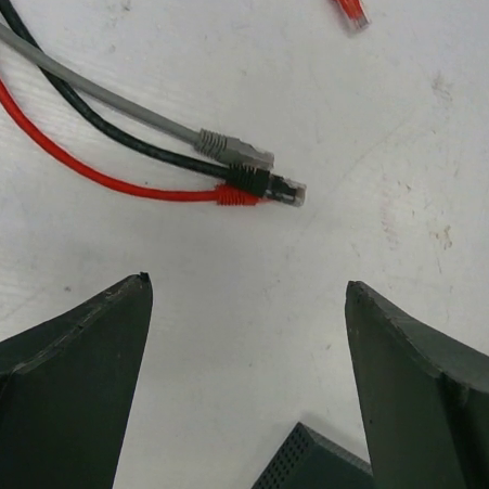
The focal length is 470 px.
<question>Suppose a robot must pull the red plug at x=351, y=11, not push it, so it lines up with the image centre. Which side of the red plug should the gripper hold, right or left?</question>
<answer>left</answer>
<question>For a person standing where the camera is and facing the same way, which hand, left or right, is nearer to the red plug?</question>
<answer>right</answer>
